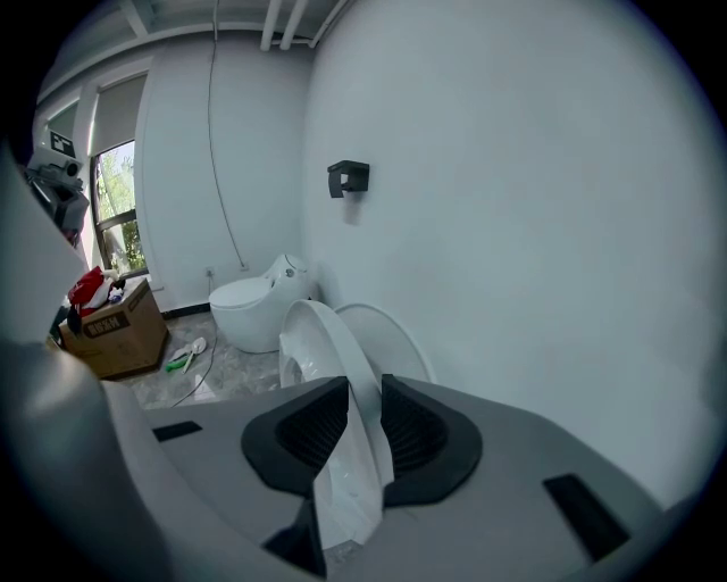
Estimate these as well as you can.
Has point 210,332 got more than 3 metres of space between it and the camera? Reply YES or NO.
NO
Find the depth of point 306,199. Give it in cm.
123.4 centimetres
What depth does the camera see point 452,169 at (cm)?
31.3 centimetres
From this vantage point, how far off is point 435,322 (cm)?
44.0 centimetres
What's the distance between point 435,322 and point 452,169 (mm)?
379 millimetres
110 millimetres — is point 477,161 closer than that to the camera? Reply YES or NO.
NO
